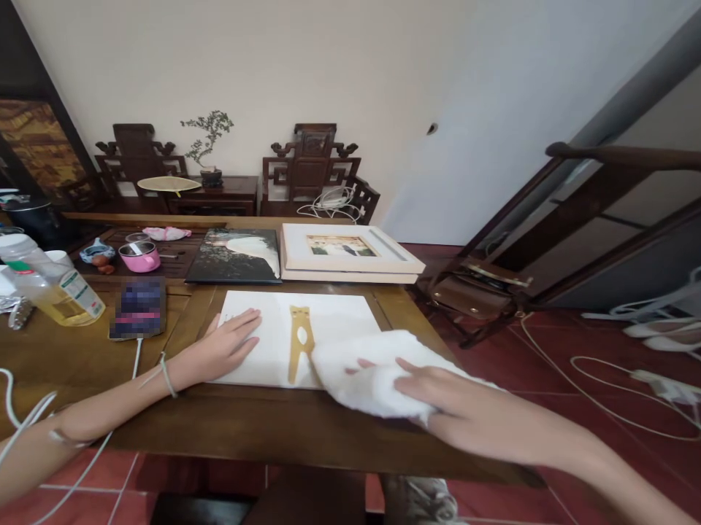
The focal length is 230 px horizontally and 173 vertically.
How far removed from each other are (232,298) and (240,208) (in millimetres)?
893

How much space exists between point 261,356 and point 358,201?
1282 mm

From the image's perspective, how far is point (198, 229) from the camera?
2.204ft

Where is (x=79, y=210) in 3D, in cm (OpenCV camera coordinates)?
(-143.1, -40.5, 85.6)

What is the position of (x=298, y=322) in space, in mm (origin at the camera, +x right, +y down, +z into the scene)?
(-78, 128, 373)

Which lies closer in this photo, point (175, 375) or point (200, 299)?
point (175, 375)

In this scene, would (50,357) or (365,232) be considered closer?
(50,357)

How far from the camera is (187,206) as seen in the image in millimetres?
1040

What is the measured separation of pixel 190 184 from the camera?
3.359 feet

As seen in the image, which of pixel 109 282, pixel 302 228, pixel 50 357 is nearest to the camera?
pixel 50 357

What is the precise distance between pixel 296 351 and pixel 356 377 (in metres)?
0.101

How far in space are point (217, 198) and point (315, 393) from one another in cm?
119.4

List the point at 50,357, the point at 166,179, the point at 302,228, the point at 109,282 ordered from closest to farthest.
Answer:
the point at 50,357, the point at 109,282, the point at 302,228, the point at 166,179

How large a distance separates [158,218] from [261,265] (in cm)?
77.2

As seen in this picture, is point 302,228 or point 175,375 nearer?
point 175,375

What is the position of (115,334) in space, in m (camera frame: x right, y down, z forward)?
(-0.323, 0.141, 0.238)

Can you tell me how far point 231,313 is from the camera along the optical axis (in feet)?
1.155

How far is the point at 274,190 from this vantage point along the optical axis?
1.428m

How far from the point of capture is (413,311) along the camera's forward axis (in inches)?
19.38

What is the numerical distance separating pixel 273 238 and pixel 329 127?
3.594ft

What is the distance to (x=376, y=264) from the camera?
20.49 inches

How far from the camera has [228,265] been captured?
45.4 centimetres

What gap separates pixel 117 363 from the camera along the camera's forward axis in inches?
8.95
